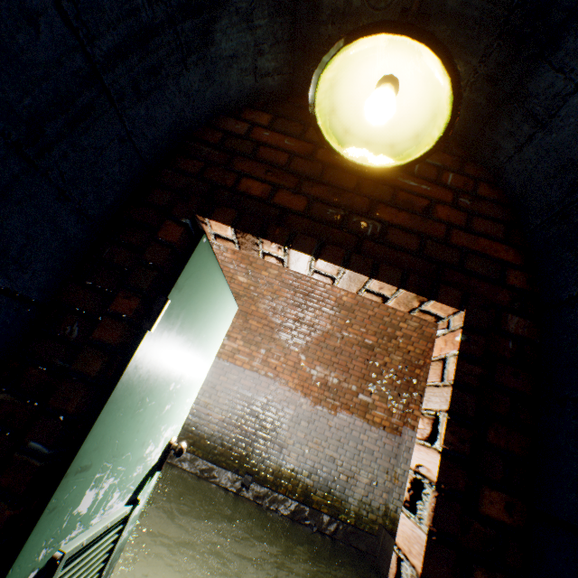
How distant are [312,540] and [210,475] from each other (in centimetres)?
188

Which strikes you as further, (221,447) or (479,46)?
(221,447)

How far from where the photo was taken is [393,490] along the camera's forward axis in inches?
191

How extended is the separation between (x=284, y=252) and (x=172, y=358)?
0.75 metres

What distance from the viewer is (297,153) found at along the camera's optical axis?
4.33 ft

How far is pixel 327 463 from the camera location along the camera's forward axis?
5113 mm

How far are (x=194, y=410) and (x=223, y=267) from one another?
275 cm

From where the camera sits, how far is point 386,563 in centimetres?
418

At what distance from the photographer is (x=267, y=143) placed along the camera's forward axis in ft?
4.38

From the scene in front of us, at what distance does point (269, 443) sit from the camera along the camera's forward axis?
17.0ft

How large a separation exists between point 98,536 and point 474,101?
247 cm

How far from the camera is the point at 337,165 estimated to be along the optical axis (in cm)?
130

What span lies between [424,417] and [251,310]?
4.97 meters

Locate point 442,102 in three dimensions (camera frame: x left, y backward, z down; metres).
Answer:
(-0.49, -0.92, -0.59)

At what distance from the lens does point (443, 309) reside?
1.08 metres

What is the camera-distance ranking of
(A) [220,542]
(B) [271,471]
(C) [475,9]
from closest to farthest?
(C) [475,9]
(A) [220,542]
(B) [271,471]

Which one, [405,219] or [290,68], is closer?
[405,219]

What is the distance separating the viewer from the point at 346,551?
14.6 ft

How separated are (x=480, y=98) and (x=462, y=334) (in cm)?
98

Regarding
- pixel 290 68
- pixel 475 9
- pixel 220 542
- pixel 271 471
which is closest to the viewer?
pixel 475 9

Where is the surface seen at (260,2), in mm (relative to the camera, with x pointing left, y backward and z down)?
(106, -1076, -1068)

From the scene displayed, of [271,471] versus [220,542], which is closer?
[220,542]

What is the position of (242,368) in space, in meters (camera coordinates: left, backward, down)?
(0.90, -5.61, 1.53)
